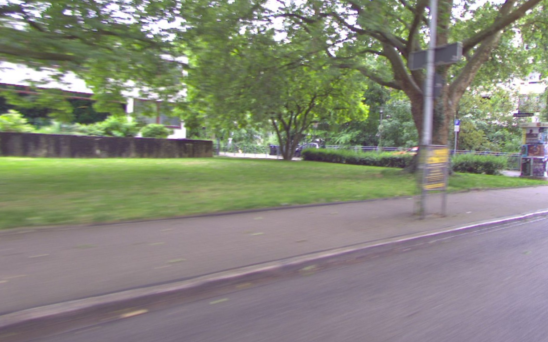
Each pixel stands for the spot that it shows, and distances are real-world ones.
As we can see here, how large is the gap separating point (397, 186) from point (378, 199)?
2.62 m

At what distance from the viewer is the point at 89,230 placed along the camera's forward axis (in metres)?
6.73

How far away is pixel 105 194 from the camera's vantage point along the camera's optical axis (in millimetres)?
9471

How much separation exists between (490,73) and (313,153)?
13.5 meters

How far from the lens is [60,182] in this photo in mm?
12208

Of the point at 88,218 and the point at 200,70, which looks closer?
the point at 88,218

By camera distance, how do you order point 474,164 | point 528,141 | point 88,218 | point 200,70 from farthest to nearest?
1. point 474,164
2. point 528,141
3. point 200,70
4. point 88,218

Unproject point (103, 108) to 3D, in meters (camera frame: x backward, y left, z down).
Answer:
(-19.50, 7.50, -2.65)

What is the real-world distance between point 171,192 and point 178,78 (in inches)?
319

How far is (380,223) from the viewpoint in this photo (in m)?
8.34

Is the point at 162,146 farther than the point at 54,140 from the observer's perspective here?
Yes

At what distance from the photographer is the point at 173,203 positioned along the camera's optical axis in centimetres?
869

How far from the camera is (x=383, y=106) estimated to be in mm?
39466

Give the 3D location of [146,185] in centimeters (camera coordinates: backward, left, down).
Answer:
(-1160, 332, 36)

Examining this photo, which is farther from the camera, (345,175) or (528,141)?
(528,141)

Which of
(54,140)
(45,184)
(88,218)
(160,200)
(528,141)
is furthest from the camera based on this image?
(54,140)

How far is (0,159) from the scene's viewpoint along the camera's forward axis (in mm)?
19477

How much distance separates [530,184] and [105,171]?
16.8 meters

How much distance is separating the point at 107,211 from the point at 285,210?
3.55 m

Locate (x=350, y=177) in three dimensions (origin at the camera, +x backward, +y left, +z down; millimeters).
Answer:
(-16325, -2847, 216)

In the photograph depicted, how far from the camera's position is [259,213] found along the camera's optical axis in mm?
8844

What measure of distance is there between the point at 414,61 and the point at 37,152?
20.6 m

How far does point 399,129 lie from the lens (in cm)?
4024
